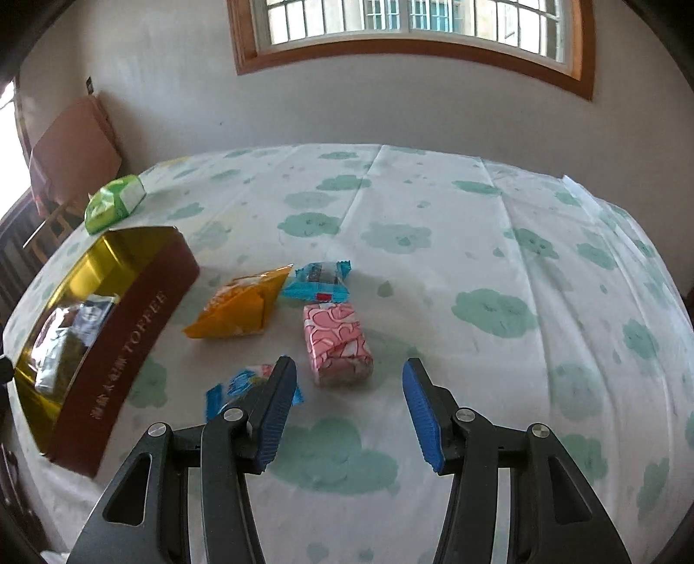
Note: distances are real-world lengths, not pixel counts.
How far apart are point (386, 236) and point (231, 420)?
0.689ft

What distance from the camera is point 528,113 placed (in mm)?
667

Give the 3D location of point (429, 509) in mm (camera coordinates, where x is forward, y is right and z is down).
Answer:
(99, 42, 110)

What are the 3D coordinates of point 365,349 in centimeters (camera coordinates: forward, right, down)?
(14.3, 0.9, 3.1)

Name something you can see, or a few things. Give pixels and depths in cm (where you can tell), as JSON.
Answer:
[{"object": "tin", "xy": [130, 339], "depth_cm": 15.2}, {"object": "pink snack", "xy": [338, 343], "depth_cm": 14.2}, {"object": "tablecloth", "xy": [477, 260], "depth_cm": 21.5}, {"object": "brown board", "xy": [74, 148]}, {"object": "green pack", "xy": [115, 202]}, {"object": "orange packet", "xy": [239, 308], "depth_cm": 16.1}]

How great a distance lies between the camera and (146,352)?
16.8cm

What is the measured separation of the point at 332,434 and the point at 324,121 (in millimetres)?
1186

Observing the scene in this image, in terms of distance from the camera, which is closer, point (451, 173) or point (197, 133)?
point (451, 173)

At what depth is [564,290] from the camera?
186 mm

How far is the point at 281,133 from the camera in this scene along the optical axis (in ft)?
3.51

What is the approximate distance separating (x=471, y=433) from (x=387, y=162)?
387 millimetres

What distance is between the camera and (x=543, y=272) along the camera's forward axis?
20.1cm

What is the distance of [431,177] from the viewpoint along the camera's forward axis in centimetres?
32.9

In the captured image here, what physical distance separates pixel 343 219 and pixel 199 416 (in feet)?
0.72

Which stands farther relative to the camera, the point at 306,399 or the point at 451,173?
the point at 451,173

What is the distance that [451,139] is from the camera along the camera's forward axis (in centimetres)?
88.0

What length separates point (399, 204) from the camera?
28.3 centimetres

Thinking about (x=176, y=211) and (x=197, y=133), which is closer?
(x=176, y=211)
